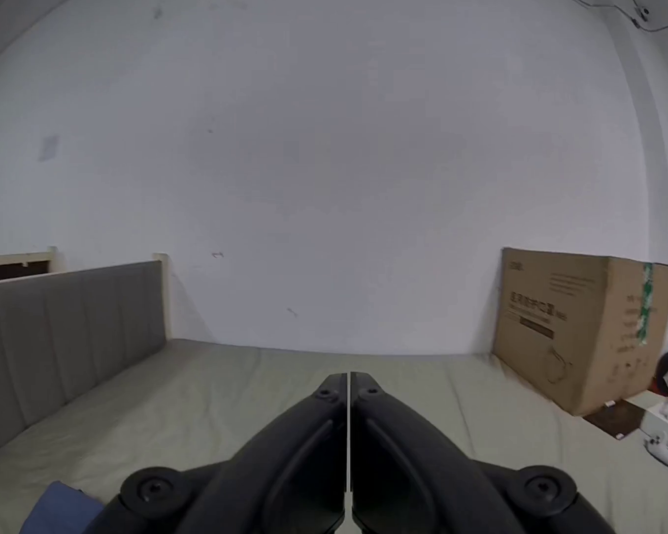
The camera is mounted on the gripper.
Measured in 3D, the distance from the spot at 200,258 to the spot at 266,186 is 42.4 centimeters.
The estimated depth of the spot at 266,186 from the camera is 111.2 centimeters.
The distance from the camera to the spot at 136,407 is 58.8 centimeters.
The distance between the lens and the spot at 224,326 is 116.5 centimeters.
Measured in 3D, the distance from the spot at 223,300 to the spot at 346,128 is 90.1 centimeters.
